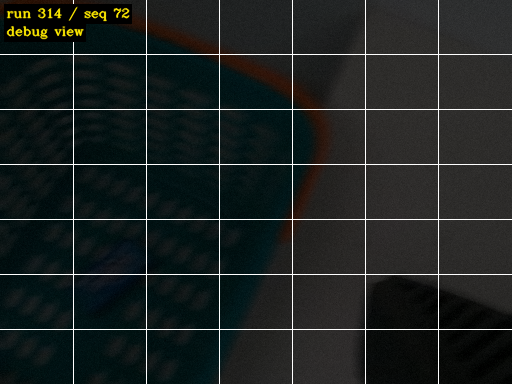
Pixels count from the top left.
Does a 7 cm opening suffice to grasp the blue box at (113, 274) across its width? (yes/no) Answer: Yes.
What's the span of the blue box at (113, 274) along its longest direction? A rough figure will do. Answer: 7 cm.
